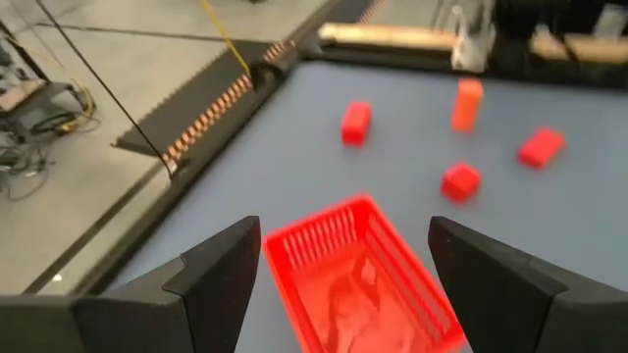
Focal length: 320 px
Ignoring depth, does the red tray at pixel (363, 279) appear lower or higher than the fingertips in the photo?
Lower
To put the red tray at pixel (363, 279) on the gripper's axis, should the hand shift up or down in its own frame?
Down
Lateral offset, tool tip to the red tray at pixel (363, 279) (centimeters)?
Right: 3.5 cm
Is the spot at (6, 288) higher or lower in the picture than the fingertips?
Lower
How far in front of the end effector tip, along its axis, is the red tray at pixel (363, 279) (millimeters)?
Approx. 160 mm
